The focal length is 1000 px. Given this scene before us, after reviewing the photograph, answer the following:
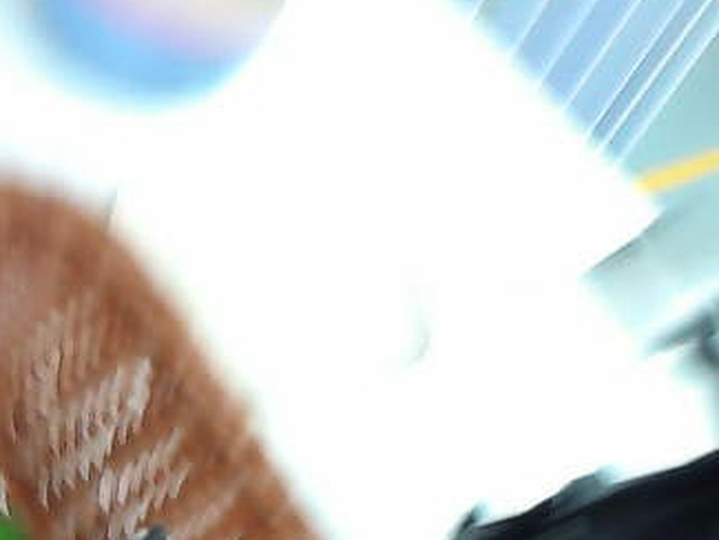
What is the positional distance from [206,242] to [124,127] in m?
0.098

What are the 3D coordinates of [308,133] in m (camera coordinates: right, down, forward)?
(-0.034, -0.095, 0.725)

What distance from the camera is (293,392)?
54.5cm

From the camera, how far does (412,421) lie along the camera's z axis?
0.568 m

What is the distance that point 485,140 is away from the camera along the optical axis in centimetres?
84.8

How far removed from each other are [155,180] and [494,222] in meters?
0.264

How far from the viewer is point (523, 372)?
0.644 m

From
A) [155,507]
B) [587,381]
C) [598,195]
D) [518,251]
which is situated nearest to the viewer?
[155,507]

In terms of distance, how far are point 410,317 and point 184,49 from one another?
0.671ft

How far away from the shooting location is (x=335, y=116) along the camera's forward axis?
2.487 feet

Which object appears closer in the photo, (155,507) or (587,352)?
(155,507)

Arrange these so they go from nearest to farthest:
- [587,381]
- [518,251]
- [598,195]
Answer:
1. [587,381]
2. [518,251]
3. [598,195]

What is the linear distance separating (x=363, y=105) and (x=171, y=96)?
0.184 meters

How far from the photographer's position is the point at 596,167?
3.025 ft

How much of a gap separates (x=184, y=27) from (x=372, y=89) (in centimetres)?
23.7

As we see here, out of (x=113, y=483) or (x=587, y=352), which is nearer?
(x=113, y=483)

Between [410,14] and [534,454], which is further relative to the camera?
[410,14]

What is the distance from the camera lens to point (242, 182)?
0.651m

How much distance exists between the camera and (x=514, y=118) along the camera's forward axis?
2.977 feet

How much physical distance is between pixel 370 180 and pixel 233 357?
0.722 ft

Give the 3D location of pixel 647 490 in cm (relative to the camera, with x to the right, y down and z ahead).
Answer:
(6.7, 5.1, 22.5)

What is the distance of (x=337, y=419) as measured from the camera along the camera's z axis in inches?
21.44

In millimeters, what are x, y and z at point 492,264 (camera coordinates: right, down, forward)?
(95, -4, 717)
